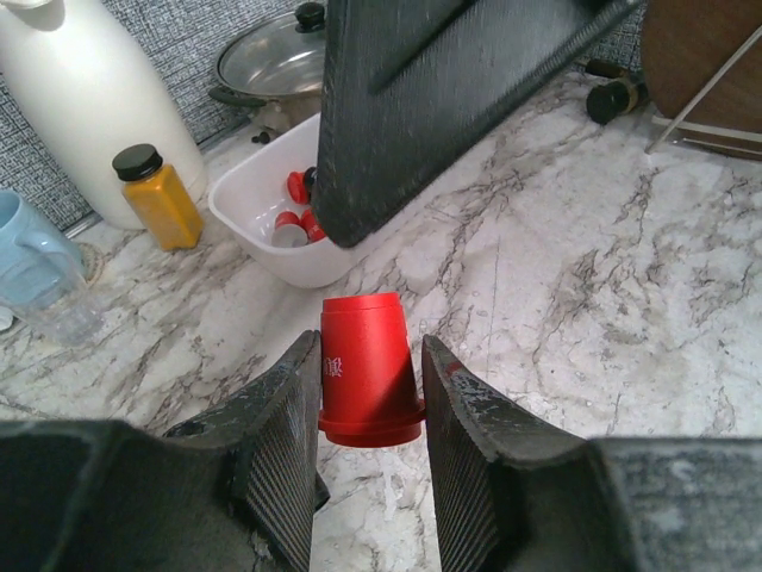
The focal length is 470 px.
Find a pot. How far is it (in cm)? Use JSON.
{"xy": [268, 70], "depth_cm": 64.9}
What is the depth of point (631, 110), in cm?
53.9
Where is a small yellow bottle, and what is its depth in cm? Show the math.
Position in the image: (155, 191)
Edge pixels: (130, 148), (186, 248)
Apparent size = √((186 - 130)² + (248 - 148)²) = 115 px
Real size ≈ 10.8 cm
Depth = focal length × real size / apparent size = 470 × 10.8 / 115 = 44.1 cm
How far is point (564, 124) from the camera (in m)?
0.550
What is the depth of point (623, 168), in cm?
48.6
